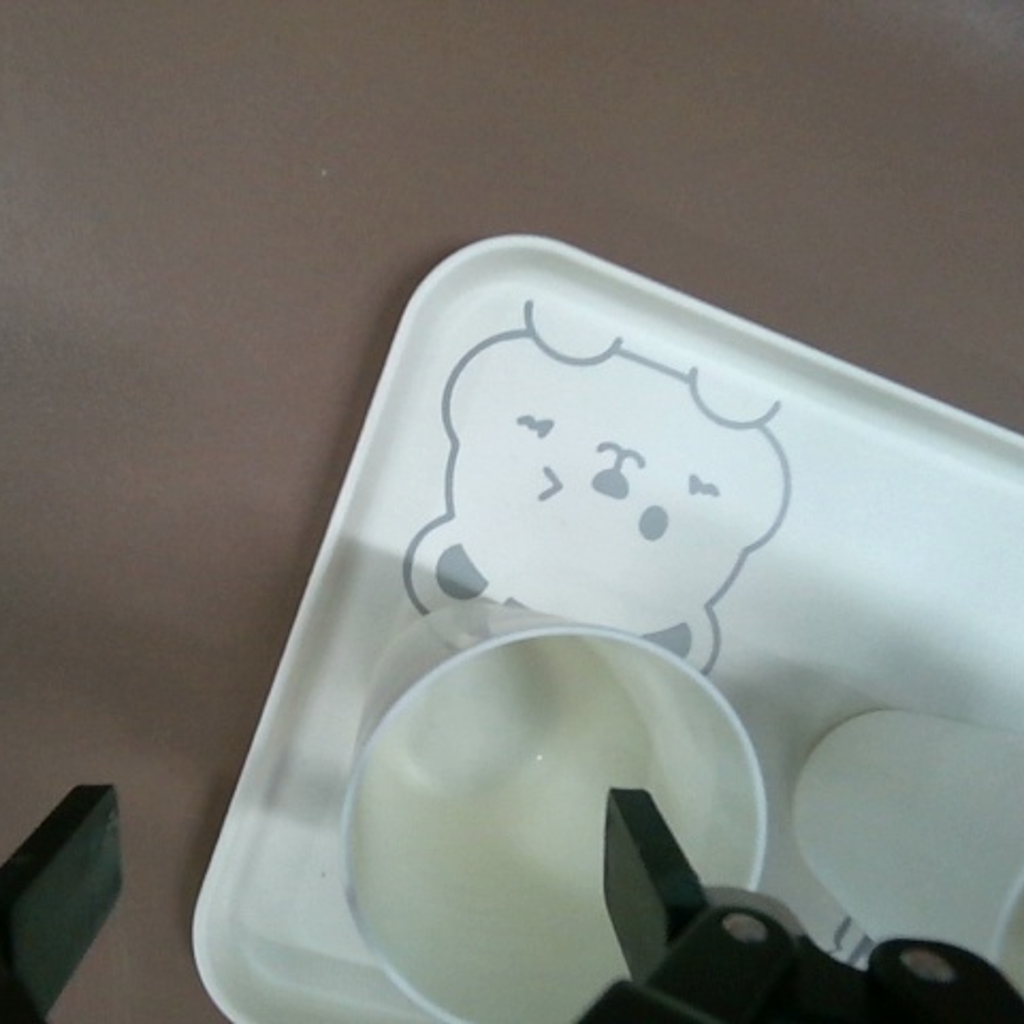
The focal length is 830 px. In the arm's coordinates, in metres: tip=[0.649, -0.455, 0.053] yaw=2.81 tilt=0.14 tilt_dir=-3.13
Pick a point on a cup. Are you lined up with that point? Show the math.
Cup: at (508, 715)
Where the gripper would land: (362, 833)
Offset right in the image ~ 0.043 m
Offset up in the image ~ 0.007 m
Image right, in the arm's axes = (cos(yaw), sin(yaw)) = (cos(2.81), sin(2.81)) = (-0.946, 0.326)
Image up, in the arm's axes = (-sin(yaw), cos(yaw)) = (-0.326, -0.946)
Move = offset right * image right + offset up * image up = 0.043 * (-0.946, 0.326) + 0.007 * (-0.326, -0.946) = (-0.043, 0.007) m
Target = tip + move = (0.649, -0.455) + (-0.043, 0.007) = (0.606, -0.448) m
Length of the move = sqrt((-0.043)**2 + 0.007**2) = 0.044 m
Lined up (within 0.02 m)? 0.044 >= 0.02, so no
